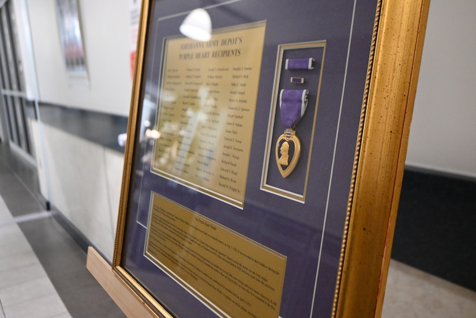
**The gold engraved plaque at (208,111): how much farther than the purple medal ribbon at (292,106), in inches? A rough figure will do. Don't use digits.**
Four inches

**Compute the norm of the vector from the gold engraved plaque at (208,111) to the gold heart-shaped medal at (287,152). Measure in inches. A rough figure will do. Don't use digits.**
Five inches

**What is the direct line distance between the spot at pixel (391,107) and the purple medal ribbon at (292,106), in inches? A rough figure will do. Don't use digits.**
Four inches

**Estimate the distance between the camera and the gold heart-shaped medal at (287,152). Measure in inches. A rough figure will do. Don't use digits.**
Fifteen inches

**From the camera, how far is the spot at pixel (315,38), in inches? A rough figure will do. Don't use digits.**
Fifteen inches

